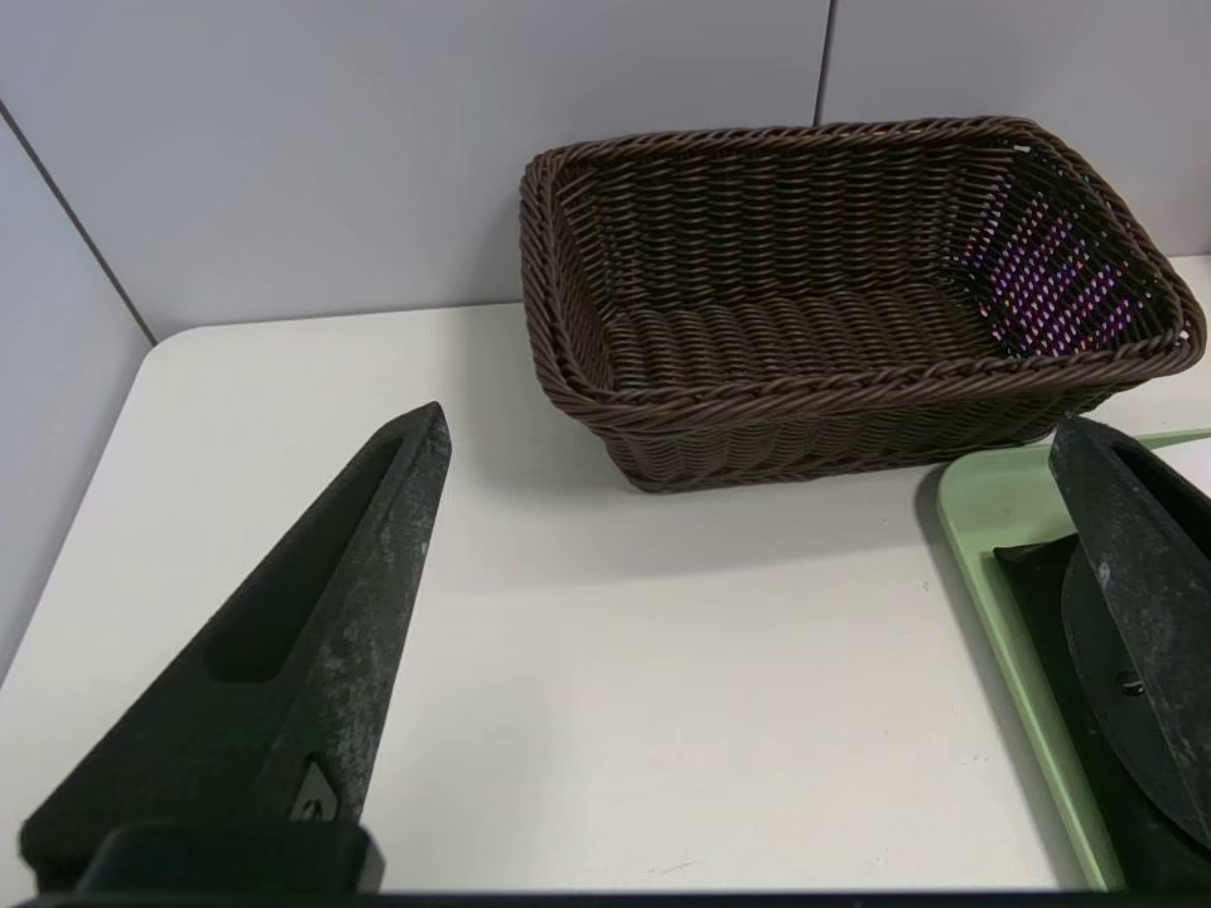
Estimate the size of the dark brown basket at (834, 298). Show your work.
True span ≈ 29.6 cm
Opposite edges: (529, 325), (1168, 265)
Span in the image = √((1168 − 529)² + (325 − 265)²) = 642 px
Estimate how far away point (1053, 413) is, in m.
0.389
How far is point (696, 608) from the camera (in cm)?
37.3
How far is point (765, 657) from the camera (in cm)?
35.7
